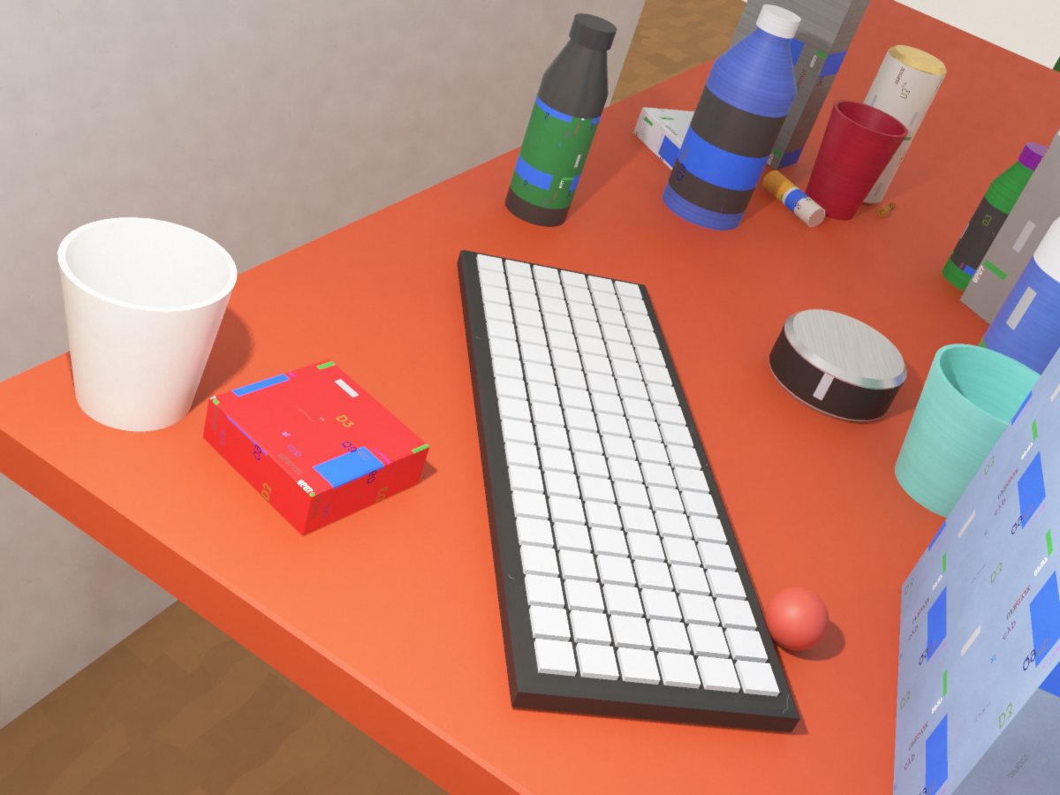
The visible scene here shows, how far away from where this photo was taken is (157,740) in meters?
1.446

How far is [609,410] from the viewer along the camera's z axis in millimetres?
658

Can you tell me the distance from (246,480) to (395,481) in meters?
0.070

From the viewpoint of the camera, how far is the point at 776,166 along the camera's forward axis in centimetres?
107.5

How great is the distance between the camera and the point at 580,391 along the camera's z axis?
664mm

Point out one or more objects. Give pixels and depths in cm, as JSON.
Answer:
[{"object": "can", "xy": [837, 366], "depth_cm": 73.6}, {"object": "battery", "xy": [793, 199], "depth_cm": 99.8}]

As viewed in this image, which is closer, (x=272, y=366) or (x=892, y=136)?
(x=272, y=366)

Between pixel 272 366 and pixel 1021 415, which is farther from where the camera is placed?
pixel 272 366

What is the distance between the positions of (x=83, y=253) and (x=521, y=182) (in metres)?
0.368

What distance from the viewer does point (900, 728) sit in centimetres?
53.8

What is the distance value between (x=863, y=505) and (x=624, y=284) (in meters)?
0.214

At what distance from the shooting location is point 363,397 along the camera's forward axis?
589 mm

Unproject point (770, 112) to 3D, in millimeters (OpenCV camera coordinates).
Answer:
(180, -213, 878)

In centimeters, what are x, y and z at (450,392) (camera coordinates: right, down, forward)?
(-4.5, -0.3, 65.7)

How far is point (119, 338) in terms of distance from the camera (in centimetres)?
51.8

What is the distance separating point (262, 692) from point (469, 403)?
1023mm

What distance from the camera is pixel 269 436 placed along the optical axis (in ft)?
1.786

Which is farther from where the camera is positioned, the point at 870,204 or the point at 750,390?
the point at 870,204
